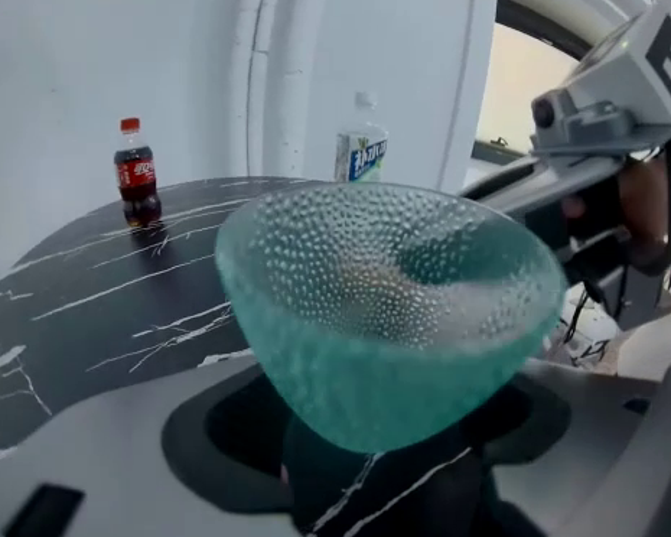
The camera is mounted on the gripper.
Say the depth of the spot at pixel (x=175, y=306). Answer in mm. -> 176 millimetres
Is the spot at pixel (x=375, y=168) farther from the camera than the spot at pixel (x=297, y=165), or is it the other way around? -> the spot at pixel (x=297, y=165)
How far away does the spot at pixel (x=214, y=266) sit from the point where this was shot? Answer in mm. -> 228 millimetres
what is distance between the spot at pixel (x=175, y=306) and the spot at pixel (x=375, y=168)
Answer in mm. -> 285 millimetres
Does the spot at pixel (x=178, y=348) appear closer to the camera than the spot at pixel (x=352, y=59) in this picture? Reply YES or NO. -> YES
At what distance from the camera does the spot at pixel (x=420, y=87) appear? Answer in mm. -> 593 millimetres
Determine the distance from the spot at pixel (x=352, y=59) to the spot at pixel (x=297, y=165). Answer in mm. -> 433 millimetres
